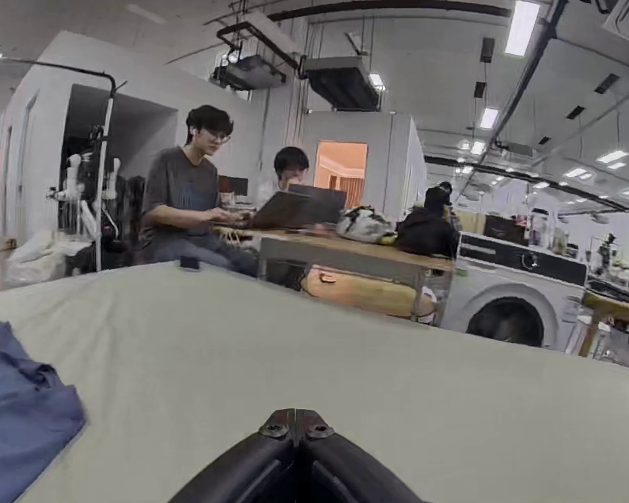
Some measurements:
Input: Let me know the depth of the surface at (465, 363).
Output: 0.59 metres.
Input: closer to camera: the surface at (206, 309) or the surface at (313, 272)?
Output: The surface at (206, 309).
Input: So how far away from us is the surface at (81, 180) in this picture?
Output: 2.26 metres.
